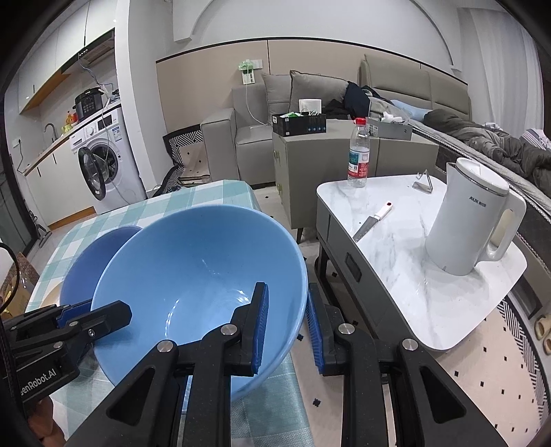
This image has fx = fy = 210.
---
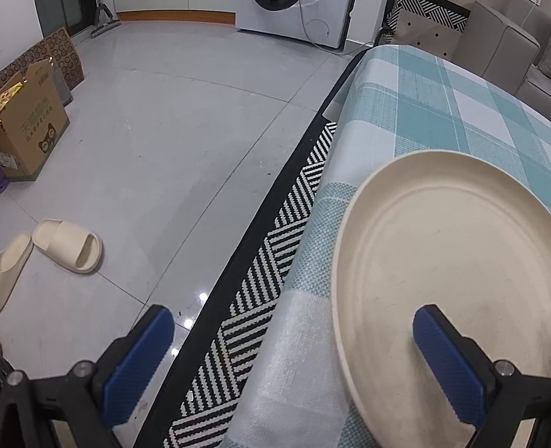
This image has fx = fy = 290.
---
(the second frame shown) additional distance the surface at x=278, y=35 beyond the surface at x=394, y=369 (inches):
49.1
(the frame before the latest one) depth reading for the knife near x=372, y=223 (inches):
19.8
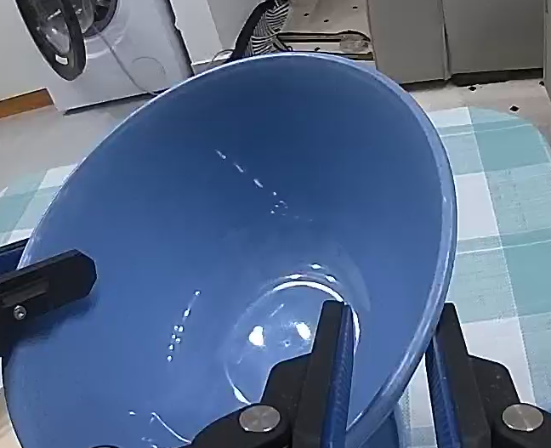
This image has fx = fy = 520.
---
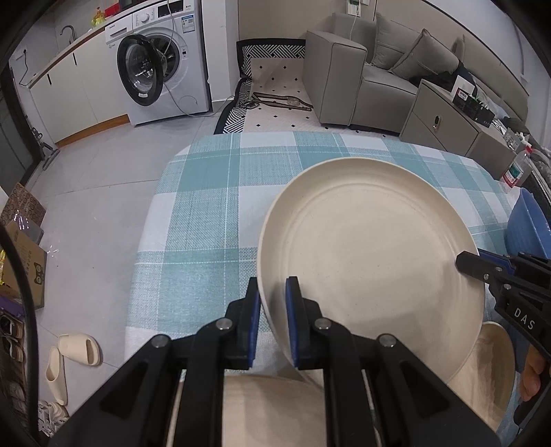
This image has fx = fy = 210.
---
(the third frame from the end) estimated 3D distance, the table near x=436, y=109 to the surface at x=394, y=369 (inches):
9.6
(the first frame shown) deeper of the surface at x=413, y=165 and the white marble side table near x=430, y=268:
surface at x=413, y=165
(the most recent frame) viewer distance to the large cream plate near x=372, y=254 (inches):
5.9
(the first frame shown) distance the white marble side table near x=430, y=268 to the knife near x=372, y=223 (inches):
7.4
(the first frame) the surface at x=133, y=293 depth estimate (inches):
6.0
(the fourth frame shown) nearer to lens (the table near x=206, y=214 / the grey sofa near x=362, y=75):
table
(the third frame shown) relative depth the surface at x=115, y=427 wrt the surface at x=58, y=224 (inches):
-1.2
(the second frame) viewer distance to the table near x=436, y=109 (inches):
9.3
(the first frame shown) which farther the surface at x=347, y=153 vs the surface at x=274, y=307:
surface at x=347, y=153
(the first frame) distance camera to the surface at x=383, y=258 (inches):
16.4
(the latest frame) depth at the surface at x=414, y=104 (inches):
27.9
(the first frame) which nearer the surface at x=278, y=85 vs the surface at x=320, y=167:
surface at x=320, y=167
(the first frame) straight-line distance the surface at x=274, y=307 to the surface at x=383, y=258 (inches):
13.5
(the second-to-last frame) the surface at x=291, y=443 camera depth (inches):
3.1
